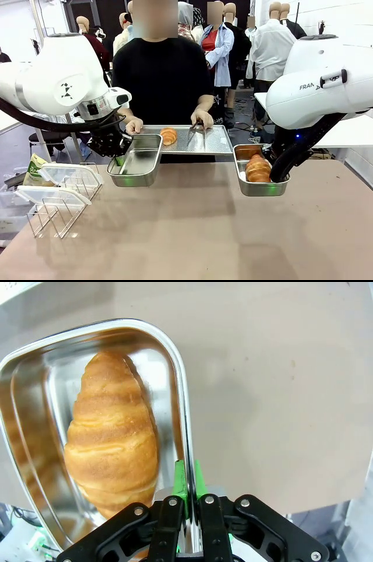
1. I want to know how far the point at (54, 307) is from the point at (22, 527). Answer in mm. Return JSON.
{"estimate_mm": 721}
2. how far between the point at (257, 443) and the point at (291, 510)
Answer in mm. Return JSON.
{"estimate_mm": 178}
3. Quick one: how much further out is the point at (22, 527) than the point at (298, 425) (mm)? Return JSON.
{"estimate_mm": 205}
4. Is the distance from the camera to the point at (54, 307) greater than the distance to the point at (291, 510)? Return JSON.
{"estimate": false}
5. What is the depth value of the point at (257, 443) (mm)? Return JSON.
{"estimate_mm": 332}
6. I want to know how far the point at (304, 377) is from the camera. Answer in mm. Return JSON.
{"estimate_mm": 302}
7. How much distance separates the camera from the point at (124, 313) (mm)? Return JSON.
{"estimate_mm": 283}
